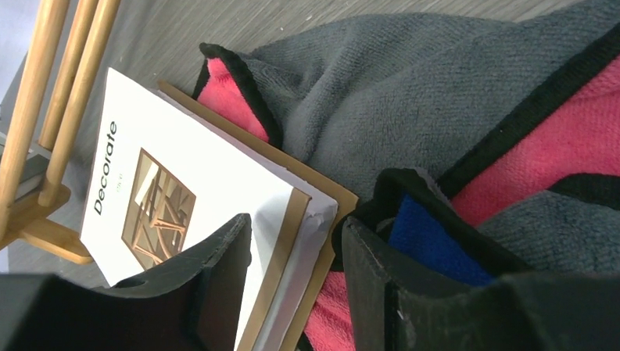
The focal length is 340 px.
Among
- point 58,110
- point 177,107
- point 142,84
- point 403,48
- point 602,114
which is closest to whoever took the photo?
point 602,114

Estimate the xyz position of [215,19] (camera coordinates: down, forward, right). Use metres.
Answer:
(-0.120, 0.259, -0.073)

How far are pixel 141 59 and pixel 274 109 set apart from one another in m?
0.21

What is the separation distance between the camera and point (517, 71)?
0.12 meters

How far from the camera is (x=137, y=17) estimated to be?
33.5 centimetres

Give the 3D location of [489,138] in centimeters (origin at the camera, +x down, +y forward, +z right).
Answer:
(-1.4, 13.0, 6.8)

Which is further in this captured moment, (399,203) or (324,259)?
(324,259)

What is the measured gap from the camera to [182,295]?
6.7 centimetres

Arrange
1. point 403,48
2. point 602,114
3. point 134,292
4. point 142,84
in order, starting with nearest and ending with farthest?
point 134,292 → point 602,114 → point 403,48 → point 142,84

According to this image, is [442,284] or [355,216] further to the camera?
[355,216]

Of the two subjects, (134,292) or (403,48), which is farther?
(403,48)

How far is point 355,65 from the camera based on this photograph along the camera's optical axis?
16.2 centimetres

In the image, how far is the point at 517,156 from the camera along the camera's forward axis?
130 mm

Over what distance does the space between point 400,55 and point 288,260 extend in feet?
0.34

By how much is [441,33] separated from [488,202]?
0.241 feet

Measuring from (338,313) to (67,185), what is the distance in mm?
412

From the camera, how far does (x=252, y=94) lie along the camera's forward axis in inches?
7.30

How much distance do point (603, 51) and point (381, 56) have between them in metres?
0.08

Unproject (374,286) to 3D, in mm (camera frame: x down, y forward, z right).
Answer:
(27, 83, 16)

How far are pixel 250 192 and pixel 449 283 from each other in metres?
0.10

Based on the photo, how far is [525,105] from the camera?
12.1 cm

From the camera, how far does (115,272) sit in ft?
0.82

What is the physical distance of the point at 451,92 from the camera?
13.0cm
